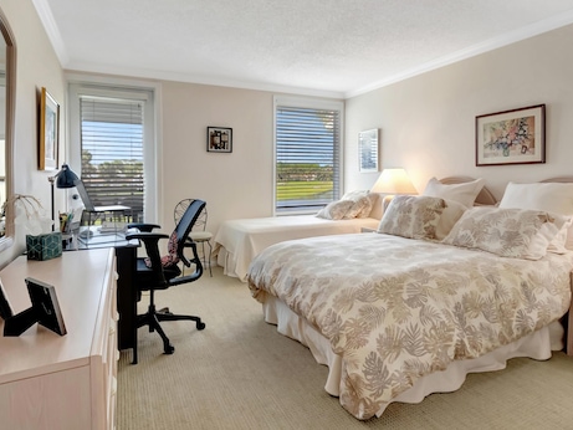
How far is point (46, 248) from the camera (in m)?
1.997
